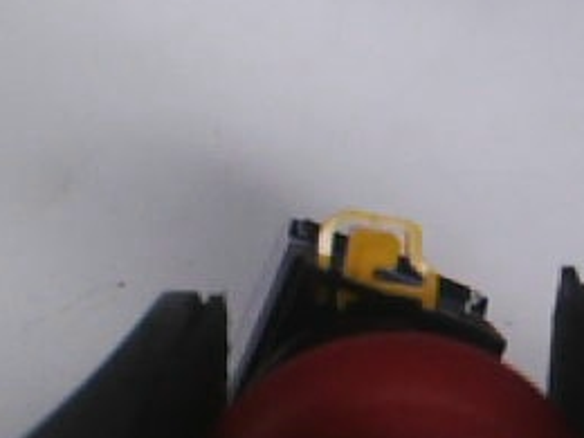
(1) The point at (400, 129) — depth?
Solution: Around 10.0in.
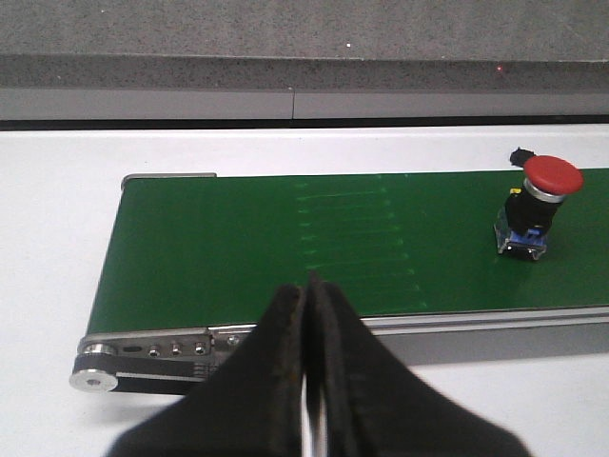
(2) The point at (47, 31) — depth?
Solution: Around 20.5in.
